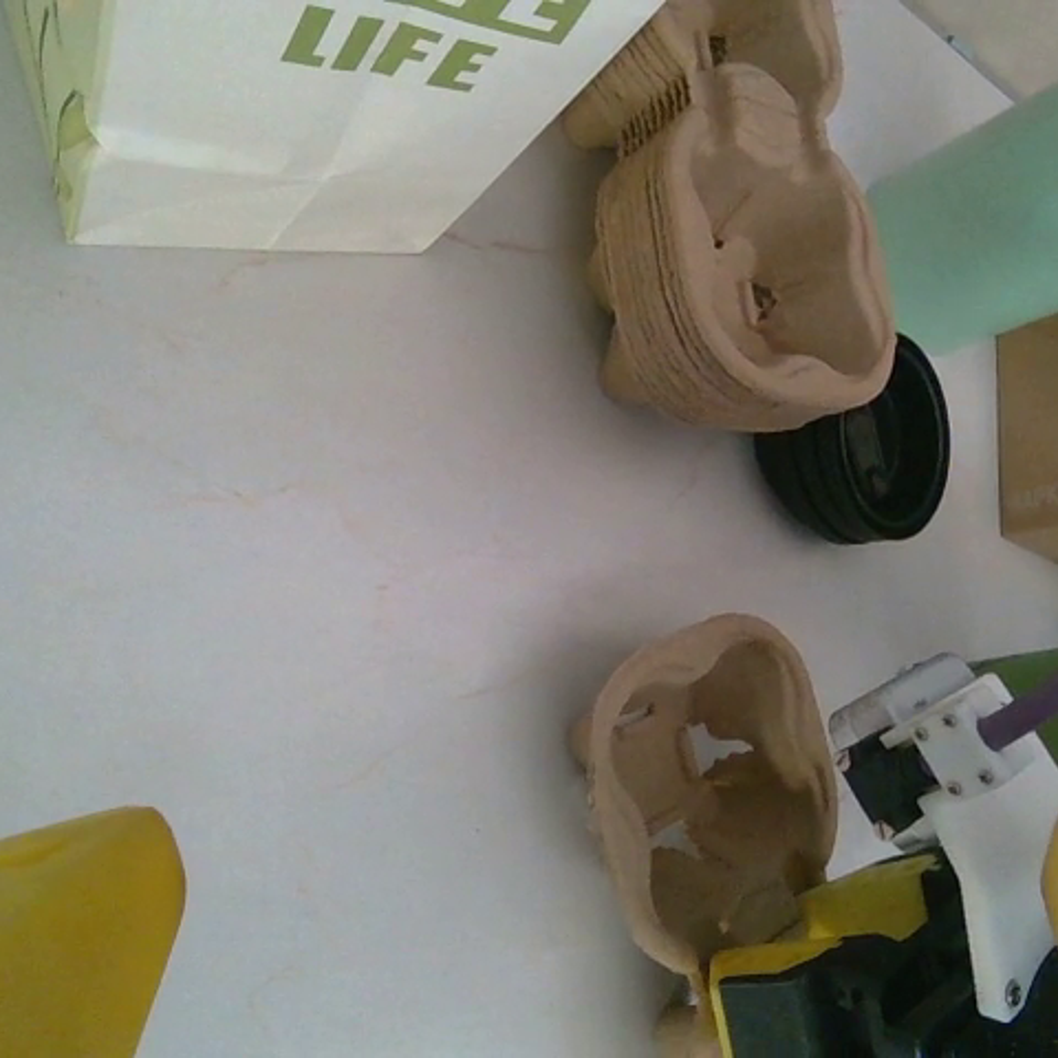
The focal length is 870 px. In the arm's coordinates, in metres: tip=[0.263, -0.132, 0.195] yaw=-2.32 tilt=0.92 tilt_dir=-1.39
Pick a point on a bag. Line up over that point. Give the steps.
Bag: at (206, 122)
Where the gripper would land: (205, 789)
Gap right in the image: about -0.030 m
Gap up in the image: about 0.150 m
Image right, in the arm's axes = (cos(yaw), sin(yaw)) = (cos(-2.32), sin(-2.32)) = (-0.681, -0.732)
Image up, in the arm's axes = (-sin(yaw), cos(yaw)) = (0.732, -0.681)
Move = gap right * image right + gap up * image up = -0.030 * (-0.681, -0.732) + 0.150 * (0.732, -0.681) = (0.130, -0.080) m
Target = tip + move = (0.263, -0.132) + (0.130, -0.080) = (0.393, -0.212) m
Distance to move = sqrt(0.130^2 + (-0.080)^2) = 0.153 m
Already lined up (within 0.02 m)? 0.153 >= 0.02, so no
